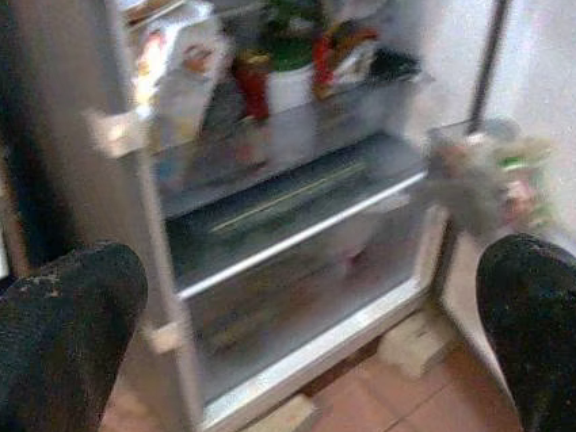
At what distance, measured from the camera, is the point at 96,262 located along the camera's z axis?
86 millimetres

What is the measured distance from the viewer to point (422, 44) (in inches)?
31.86

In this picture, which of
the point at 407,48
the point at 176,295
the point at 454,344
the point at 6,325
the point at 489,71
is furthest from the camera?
the point at 454,344

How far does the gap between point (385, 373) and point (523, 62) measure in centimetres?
56.2

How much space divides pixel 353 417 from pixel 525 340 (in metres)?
0.89

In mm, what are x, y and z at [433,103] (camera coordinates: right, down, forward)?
(216, -167, 832)

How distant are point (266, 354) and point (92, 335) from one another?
0.79m

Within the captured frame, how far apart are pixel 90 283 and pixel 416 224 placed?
33.81 inches

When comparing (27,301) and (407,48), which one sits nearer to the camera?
(27,301)

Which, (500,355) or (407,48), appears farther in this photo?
(407,48)

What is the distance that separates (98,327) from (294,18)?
0.73 metres

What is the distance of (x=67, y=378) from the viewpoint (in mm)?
68

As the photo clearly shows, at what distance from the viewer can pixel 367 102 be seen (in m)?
0.86

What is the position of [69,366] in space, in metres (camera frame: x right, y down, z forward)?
(-0.028, 0.019, 0.069)

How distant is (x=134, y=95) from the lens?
0.46m

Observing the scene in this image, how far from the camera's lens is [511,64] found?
713mm

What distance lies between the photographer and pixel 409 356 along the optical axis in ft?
3.15

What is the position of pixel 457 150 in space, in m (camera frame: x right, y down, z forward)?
(0.211, -0.081, 0.696)

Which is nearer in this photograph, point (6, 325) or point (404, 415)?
point (6, 325)

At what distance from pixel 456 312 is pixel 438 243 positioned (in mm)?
132

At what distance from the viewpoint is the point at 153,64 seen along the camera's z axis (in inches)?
24.55

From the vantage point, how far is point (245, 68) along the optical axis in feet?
2.30

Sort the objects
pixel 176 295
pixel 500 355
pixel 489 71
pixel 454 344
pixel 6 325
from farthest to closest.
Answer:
pixel 454 344 > pixel 489 71 > pixel 176 295 > pixel 500 355 > pixel 6 325
